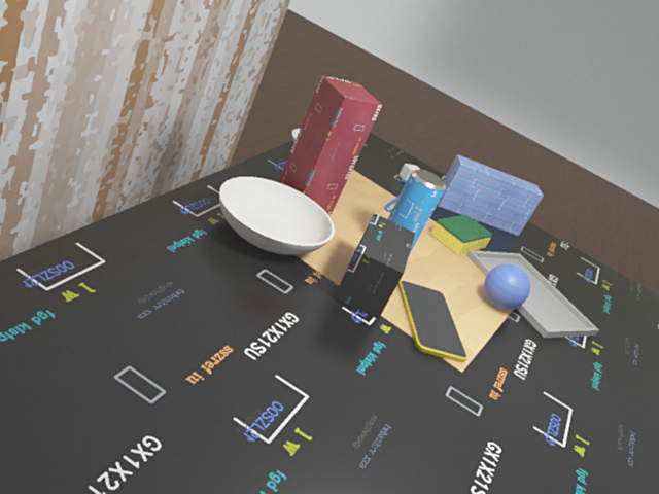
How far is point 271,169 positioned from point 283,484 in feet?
2.05

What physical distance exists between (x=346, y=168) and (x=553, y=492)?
507 millimetres

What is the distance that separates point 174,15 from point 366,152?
44.0 centimetres

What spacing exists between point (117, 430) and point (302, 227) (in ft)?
1.51

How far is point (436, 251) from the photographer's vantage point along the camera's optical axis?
44.43 inches

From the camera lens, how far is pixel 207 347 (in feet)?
2.37

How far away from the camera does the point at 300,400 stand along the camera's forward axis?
0.71m

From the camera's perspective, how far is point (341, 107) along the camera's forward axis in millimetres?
950

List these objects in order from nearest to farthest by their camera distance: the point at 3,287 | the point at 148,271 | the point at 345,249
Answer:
the point at 3,287 < the point at 148,271 < the point at 345,249

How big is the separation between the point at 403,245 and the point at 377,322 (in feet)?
0.35

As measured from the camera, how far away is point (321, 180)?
101.4 centimetres

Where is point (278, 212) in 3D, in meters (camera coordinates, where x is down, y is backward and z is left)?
(-0.049, -1.004, 0.072)

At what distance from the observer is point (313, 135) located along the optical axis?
1.00 m

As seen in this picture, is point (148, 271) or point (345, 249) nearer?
point (148, 271)

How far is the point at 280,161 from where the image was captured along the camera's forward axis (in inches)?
46.66

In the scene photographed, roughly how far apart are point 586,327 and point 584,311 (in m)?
0.06

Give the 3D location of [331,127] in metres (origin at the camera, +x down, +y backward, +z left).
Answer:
(-0.162, -0.965, -0.002)

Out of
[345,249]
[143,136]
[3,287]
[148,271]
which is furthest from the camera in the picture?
[143,136]

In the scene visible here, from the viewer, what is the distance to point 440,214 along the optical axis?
1267 mm

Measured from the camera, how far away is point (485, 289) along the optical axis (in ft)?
3.40

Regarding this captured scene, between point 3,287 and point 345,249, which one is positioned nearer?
point 3,287

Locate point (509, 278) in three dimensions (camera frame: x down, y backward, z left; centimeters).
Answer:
(4.5, -101.2, -25.5)

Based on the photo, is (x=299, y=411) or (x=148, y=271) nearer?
(x=299, y=411)
